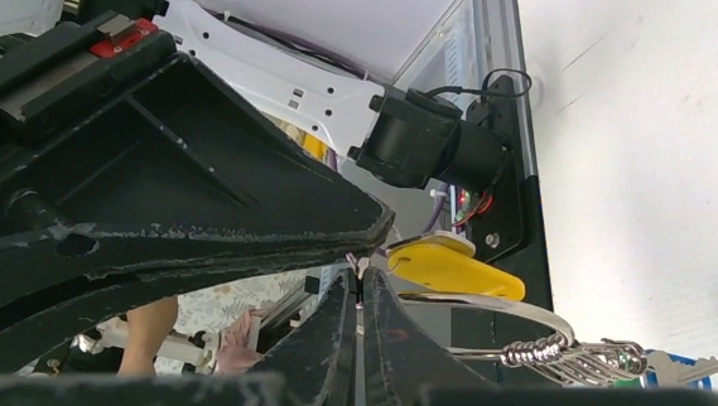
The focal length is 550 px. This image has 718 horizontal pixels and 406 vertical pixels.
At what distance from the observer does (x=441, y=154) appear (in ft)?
1.639

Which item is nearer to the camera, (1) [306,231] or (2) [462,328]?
(1) [306,231]

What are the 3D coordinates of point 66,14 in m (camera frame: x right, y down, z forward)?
(-0.229, -0.148, 0.430)

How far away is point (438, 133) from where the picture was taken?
1.608 feet

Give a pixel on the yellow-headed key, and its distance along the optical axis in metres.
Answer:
(456, 266), 0.166 metres

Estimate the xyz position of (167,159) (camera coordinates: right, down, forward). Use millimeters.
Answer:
(-55, -12, 157)

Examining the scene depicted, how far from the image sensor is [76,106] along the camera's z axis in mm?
147

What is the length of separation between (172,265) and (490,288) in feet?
0.312

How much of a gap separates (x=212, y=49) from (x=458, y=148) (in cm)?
23.3

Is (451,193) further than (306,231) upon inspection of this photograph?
Yes

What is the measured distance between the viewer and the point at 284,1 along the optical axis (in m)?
0.774

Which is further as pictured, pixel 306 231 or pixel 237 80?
pixel 237 80

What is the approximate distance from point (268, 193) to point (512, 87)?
44.5 centimetres

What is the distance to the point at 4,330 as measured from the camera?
0.138 metres

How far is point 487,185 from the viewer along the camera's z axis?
525 mm

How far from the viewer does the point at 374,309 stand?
0.107 m

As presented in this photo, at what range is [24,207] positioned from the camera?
0.137 m

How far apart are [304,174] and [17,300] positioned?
8.0cm
